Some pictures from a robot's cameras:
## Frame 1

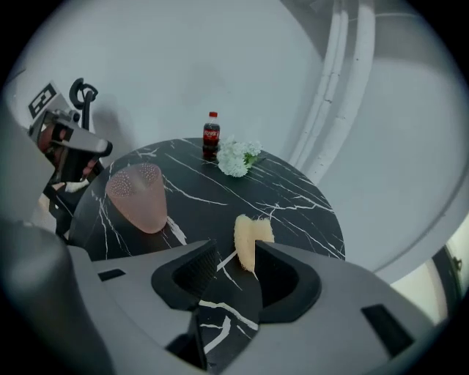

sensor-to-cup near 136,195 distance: 0.100m
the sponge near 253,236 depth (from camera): 0.166m
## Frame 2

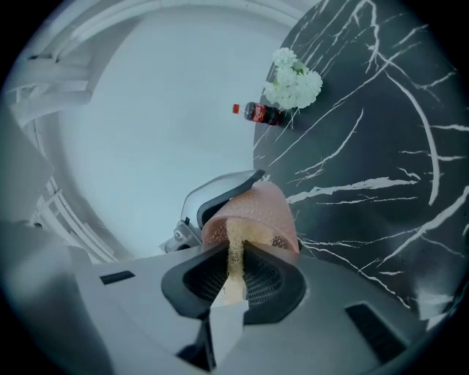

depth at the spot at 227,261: 0.098m
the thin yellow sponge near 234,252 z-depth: 0.098m
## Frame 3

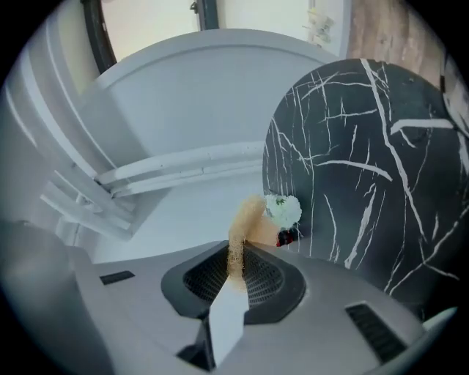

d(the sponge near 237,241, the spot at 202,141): 0.780m
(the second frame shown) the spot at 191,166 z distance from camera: 0.788m
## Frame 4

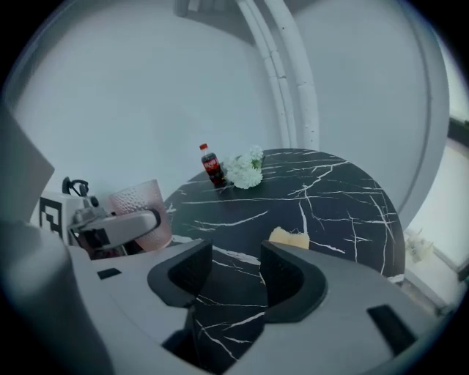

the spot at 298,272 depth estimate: 0.055m
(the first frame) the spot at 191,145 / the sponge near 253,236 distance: 0.482m
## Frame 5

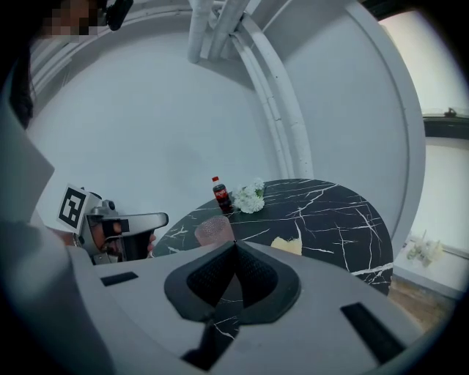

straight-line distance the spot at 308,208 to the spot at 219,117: 0.928m
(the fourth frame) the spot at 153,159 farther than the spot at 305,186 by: 0.372m
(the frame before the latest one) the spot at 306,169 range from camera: 0.333m
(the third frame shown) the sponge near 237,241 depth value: 0.102m
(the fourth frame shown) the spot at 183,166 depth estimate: 0.754m
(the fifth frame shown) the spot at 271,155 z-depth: 0.978m
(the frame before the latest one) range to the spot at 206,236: 0.244m
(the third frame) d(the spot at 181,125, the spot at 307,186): 0.763m
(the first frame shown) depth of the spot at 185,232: 0.174m
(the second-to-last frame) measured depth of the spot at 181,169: 0.753m
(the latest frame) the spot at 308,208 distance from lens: 0.315m
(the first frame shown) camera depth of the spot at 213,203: 0.239m
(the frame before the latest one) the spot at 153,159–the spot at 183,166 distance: 0.224m
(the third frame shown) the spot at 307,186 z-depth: 0.299m
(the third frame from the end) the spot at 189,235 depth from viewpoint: 0.828m
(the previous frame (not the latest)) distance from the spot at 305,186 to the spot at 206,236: 0.291m
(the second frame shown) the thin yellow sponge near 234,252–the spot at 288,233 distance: 0.055m
